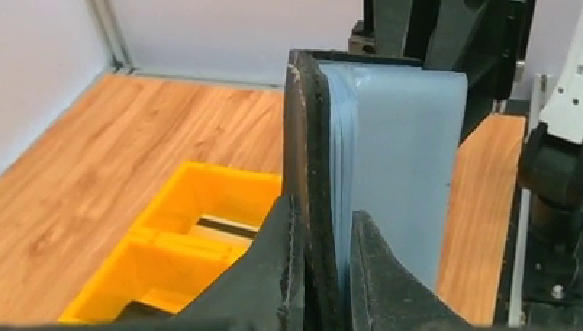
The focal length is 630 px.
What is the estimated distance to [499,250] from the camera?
0.687m

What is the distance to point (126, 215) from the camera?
82.4 centimetres

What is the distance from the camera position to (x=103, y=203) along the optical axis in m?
0.851

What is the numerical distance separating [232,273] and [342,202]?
3.9 centimetres

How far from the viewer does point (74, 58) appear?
3.519 ft

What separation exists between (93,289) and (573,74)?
0.509 m

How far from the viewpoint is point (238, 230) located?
0.764 m

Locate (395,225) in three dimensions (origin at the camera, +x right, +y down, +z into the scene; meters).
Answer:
(0.030, 0.017, 0.177)

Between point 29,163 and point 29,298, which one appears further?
point 29,163

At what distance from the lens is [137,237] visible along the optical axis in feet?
2.232

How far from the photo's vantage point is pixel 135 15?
43.17 inches

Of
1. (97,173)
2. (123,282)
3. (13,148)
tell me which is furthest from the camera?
(13,148)

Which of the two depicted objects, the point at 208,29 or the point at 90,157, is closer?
the point at 90,157

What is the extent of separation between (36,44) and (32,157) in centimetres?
18.0

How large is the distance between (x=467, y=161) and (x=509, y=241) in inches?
5.48

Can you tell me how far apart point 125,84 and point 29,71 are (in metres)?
0.150

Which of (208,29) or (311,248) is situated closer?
(311,248)

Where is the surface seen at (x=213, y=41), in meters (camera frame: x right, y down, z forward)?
(-0.131, -0.213, 1.077)

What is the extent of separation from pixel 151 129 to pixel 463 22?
31.08 inches

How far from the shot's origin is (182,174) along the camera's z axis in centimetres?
75.3

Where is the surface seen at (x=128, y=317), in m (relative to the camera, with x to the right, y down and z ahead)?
(-0.169, 0.157, 0.672)

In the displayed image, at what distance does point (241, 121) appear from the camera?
37.04 inches

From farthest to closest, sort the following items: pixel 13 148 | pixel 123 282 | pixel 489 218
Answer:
1. pixel 13 148
2. pixel 489 218
3. pixel 123 282
